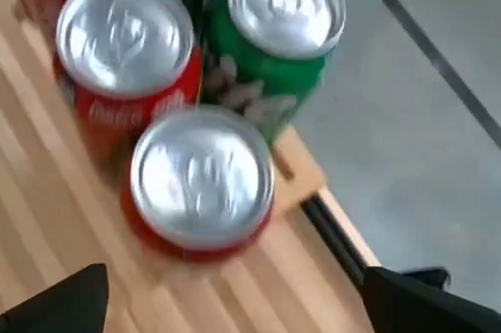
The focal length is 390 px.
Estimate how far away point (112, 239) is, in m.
0.257
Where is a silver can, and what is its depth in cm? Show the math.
Position in the image: (199, 167)
Edges: (184, 111), (219, 251)
Span in pixels = √((219 − 184)² + (251 − 111)²) = 144 px
Actual span ≈ 5.5 cm
Distance = focal length × actual span ÷ span in pixels = 390 × 5.5 ÷ 144 = 14.9 cm
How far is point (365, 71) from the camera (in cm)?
156.0
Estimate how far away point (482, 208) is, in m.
1.489
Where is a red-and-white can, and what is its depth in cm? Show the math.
Position in the image: (127, 60)
Edges: (60, 85), (198, 85)
Span in pixels = 198 − 60 = 138 px
Actual span ≈ 5.8 cm
Distance = focal length × actual span ÷ span in pixels = 390 × 5.8 ÷ 138 = 16.4 cm
